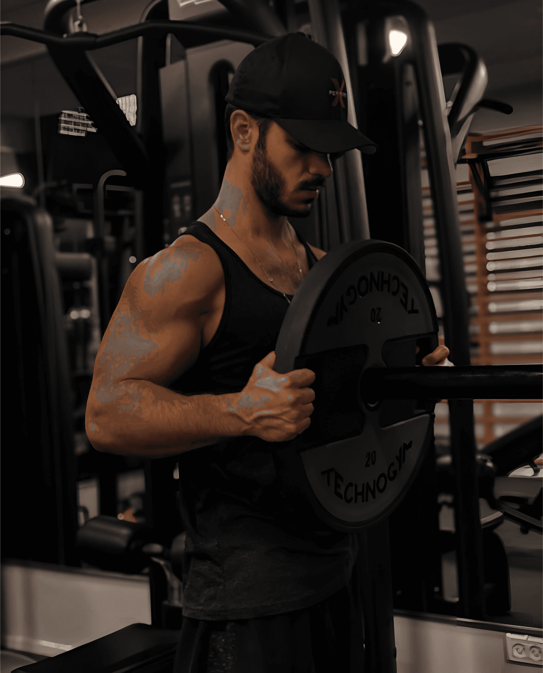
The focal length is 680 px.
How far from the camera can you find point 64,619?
2.66 metres

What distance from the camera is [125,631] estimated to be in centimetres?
202

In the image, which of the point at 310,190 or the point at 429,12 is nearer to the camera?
the point at 310,190

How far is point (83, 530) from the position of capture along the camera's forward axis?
2.52m

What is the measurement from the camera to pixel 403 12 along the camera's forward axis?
6.21ft

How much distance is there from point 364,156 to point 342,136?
0.80 m

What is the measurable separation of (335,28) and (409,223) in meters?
0.59

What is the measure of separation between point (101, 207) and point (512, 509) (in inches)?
67.2

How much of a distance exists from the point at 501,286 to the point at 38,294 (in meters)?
1.71

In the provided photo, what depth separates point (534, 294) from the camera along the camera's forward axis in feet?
5.84

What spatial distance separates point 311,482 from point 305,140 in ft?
1.93

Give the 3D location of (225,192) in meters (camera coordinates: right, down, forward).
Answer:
(-0.09, -0.29, 1.35)

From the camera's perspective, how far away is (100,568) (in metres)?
2.54

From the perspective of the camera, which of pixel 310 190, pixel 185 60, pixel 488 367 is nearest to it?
pixel 488 367

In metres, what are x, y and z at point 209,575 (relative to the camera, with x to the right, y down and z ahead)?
(-0.12, 0.44, 1.25)

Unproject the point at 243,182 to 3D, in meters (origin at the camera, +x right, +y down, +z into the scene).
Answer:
(-0.05, -0.30, 1.32)

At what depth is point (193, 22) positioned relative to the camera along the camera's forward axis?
204 cm

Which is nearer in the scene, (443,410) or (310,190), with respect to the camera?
(310,190)

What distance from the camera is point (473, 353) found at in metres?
1.87

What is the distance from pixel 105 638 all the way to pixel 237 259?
1.32 metres

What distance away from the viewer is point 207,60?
2.14m

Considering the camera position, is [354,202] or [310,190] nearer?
[310,190]

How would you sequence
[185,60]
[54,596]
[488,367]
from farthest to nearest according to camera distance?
1. [54,596]
2. [185,60]
3. [488,367]
